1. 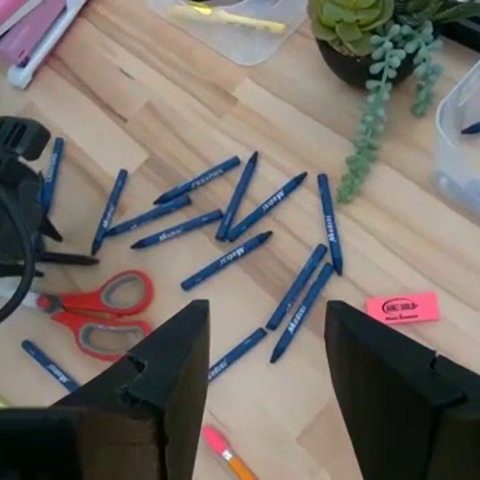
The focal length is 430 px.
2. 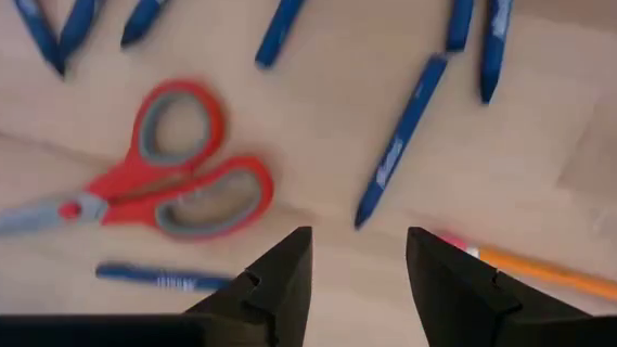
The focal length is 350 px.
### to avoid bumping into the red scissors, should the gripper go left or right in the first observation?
right

